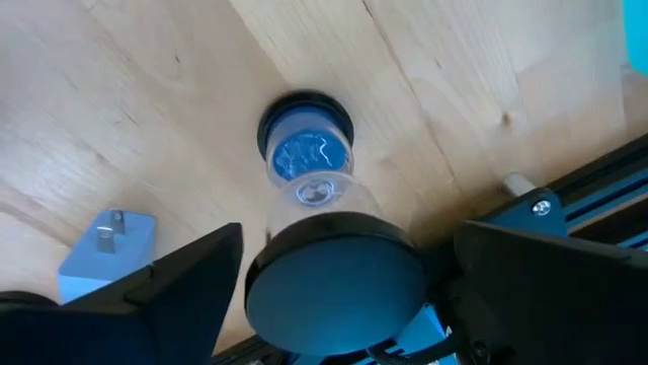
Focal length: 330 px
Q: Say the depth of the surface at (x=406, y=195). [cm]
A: 19.1 cm.
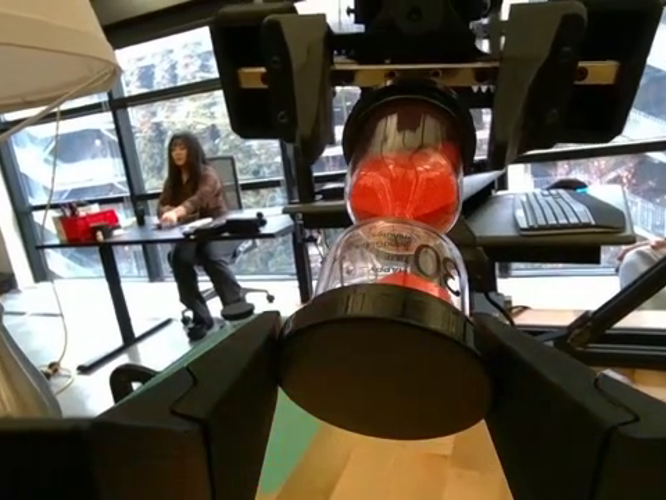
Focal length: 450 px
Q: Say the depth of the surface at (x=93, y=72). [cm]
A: 29.0 cm.
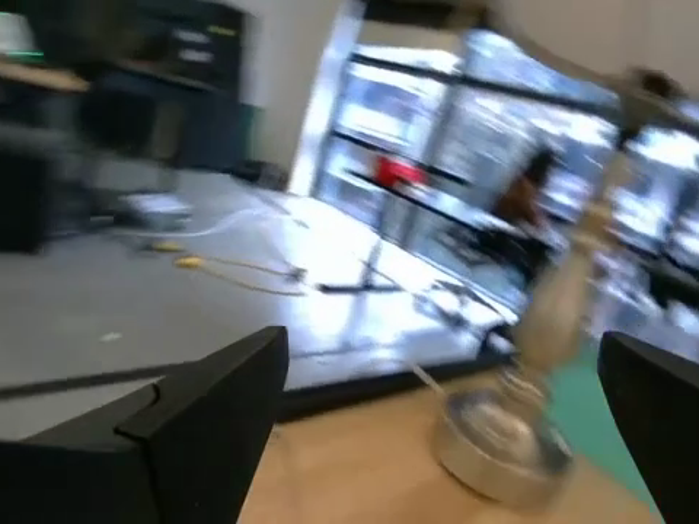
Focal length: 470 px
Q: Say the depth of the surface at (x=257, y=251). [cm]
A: 345.3 cm.
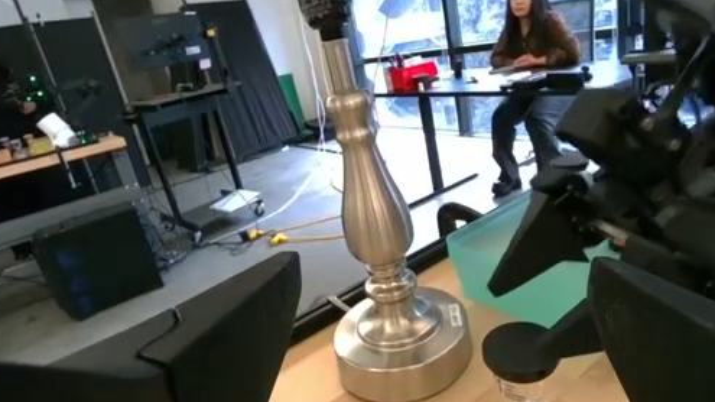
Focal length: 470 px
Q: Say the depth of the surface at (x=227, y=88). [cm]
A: 323.7 cm.
